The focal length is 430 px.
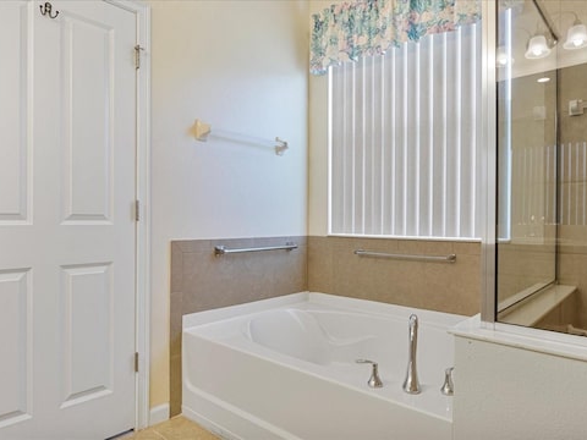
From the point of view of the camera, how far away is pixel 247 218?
262 centimetres

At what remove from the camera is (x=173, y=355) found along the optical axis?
2280 mm

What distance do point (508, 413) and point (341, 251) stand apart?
1.75 metres

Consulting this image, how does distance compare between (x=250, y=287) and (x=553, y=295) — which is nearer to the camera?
(x=553, y=295)

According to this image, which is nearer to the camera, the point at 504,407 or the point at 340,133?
the point at 504,407

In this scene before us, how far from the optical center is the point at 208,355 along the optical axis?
2.17 meters

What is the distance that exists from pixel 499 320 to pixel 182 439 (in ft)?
5.14

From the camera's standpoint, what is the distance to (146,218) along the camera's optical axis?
2.16 metres

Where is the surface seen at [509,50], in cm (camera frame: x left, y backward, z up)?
(-78, -151, 61)

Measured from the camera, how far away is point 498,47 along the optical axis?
4.57 ft

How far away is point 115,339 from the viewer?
2.07 meters

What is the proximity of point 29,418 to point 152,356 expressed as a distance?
1.83 feet

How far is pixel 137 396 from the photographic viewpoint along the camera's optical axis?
2.15 m

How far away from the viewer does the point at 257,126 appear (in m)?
2.67

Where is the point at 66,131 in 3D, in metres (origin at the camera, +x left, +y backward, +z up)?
(1.00, -1.91, 0.39)

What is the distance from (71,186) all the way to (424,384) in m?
1.88

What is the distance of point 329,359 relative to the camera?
2.55 m

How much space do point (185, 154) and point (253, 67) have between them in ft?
2.50

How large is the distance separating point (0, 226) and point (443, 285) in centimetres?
215

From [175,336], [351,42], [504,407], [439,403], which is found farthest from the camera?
[351,42]

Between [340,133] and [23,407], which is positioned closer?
[23,407]

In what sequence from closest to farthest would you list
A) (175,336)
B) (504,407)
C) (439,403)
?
(504,407), (439,403), (175,336)

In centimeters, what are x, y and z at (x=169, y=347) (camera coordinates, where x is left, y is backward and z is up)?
(65, -226, -67)
